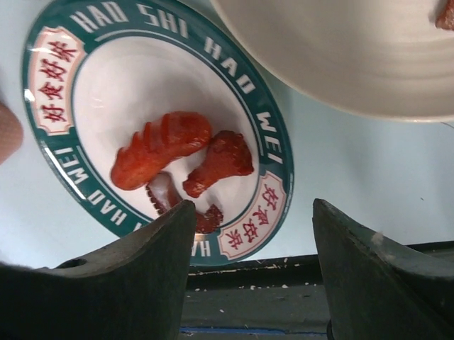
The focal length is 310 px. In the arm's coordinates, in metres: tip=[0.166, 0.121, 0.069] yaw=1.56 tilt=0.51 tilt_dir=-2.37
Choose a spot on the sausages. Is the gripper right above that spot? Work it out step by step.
Sausages: pixel (161, 149)
Spot straight below the gripper: (277, 171)
Offset right in the picture: about -0.069 m
Offset up in the picture: about 0.008 m
Picture right, in the arm's axes = (cos(yaw), sin(yaw)) = (cos(1.56), sin(1.56)) = (0.011, 1.000)
Picture up, in the arm's axes = (-sin(yaw), cos(yaw)) = (-1.000, 0.011)
Move = offset right * picture right + offset up * picture up = -0.069 * (0.011, 1.000) + 0.008 * (-1.000, 0.011) = (-0.009, -0.069) m
New position = tip + move = (0.166, 0.121) + (-0.009, -0.069) = (0.157, 0.052) m
Length of the move = sqrt((-0.009)^2 + (-0.069)^2) = 0.070 m
Lined up (within 0.02 m)? 0.070 >= 0.02, so no
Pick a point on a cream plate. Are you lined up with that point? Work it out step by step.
Cream plate: pixel (377, 64)
Spot straight below the gripper: (277, 171)
Offset right in the picture: about 0.043 m
Offset up in the picture: about 0.061 m
Picture right, in the arm's axes = (cos(yaw), sin(yaw)) = (cos(1.56), sin(1.56)) = (0.011, 1.000)
Picture up, in the arm's axes = (-sin(yaw), cos(yaw)) = (-1.000, 0.011)
Move = offset right * picture right + offset up * picture up = 0.043 * (0.011, 1.000) + 0.061 * (-1.000, 0.011) = (-0.061, 0.044) m
New position = tip + move = (0.166, 0.121) + (-0.061, 0.044) = (0.105, 0.165) m
Length of the move = sqrt((-0.061)^2 + 0.044^2) = 0.075 m
Lined up (within 0.02 m)? 0.075 >= 0.02, so no
